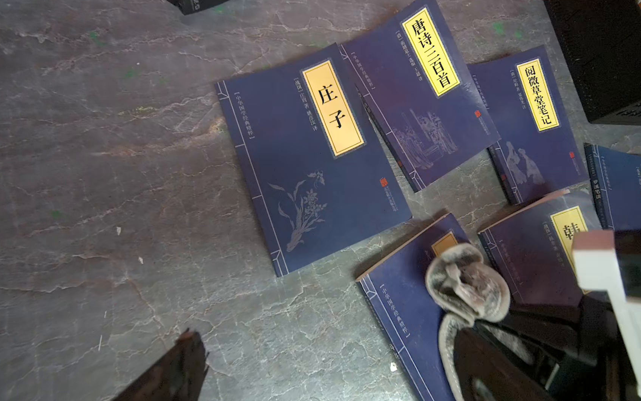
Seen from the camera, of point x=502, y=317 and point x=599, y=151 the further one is point x=599, y=151.
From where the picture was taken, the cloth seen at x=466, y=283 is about 22.4 centimeters away.
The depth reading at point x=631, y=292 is 14.5 centimeters.
